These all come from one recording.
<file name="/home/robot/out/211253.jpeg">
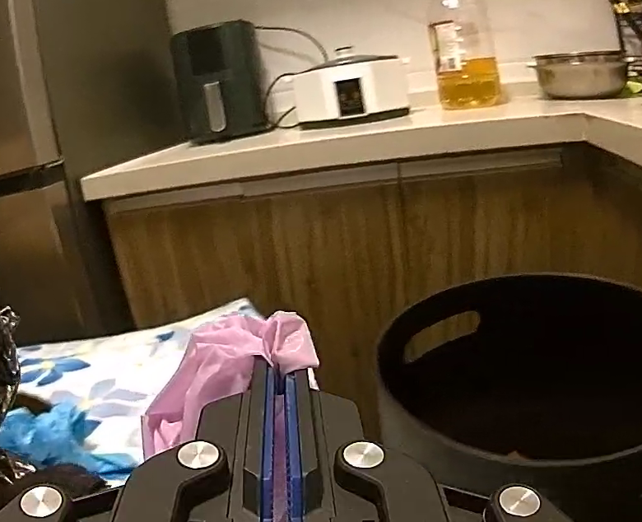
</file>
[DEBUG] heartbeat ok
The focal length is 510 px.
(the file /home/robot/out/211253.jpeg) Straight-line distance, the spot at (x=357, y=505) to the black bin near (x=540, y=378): 0.38 m.
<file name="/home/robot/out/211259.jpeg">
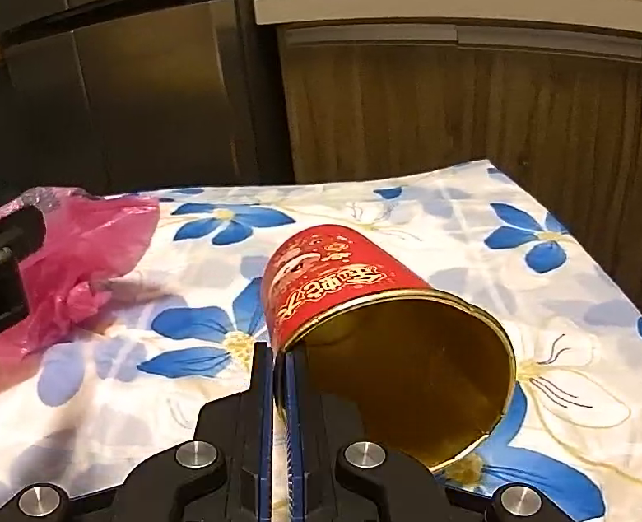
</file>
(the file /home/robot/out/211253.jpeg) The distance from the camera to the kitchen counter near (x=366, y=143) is 0.84 m.
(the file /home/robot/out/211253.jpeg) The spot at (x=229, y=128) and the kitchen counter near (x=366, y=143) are 0.46 m apart.
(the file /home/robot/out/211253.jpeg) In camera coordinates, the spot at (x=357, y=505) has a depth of 0.08 m.
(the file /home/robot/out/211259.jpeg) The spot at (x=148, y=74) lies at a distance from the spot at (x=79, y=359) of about 0.72 m.
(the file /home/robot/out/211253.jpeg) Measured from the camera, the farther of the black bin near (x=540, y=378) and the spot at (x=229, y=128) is the spot at (x=229, y=128).
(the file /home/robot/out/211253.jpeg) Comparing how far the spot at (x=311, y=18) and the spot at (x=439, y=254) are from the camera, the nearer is the spot at (x=439, y=254).
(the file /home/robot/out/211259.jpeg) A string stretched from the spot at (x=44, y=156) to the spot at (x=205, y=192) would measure 0.89 m.
